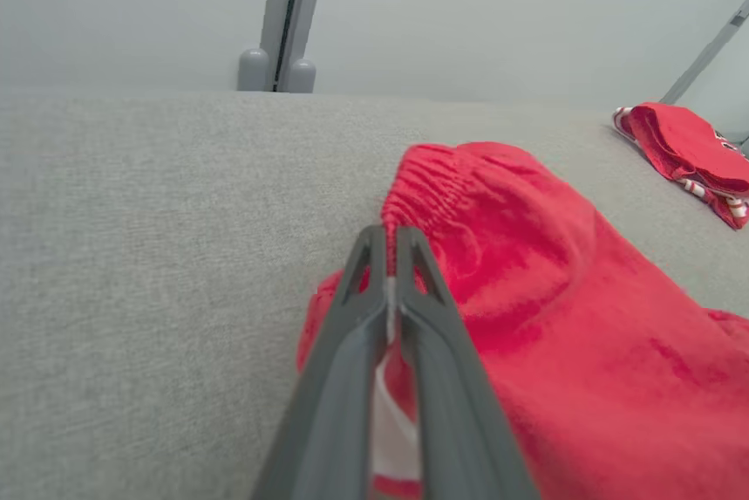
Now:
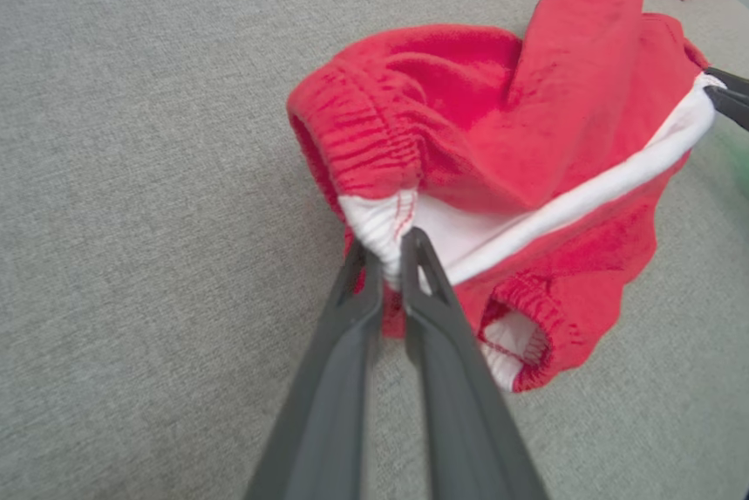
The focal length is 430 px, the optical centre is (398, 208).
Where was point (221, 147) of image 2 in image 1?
[266, 407]
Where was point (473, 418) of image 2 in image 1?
on the gripper
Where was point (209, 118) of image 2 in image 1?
[260, 367]
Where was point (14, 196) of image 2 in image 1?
[32, 459]
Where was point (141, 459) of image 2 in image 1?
out of view
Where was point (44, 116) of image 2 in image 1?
[90, 352]
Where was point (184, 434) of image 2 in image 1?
out of view
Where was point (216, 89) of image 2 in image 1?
[273, 330]
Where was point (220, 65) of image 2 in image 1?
[281, 299]
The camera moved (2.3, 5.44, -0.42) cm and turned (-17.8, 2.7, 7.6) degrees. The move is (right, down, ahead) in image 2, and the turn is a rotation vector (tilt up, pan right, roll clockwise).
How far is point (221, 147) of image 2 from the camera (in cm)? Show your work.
Same point in image 1: (266, 407)
Lens distortion: small
Without the rotation = (266, 407) rotated by (17.8, -2.7, -7.6) degrees = (274, 278)
Parallax in y = 278 - 147 = 131 px
Pixels from centre = 278 - 208 = 70 px
Depth = (focal length * move down - pixels from centre * move ahead) / parallax = (430 * 5.44 - 70 * (-0.42)) / 131 = (2339.2 - (-29.4)) / 131 = 2368.6 / 131 = 18.1 cm
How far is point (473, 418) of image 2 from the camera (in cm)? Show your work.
Same point in image 1: it moves with the camera, so can't triangulate
Depth: about 6.0 cm
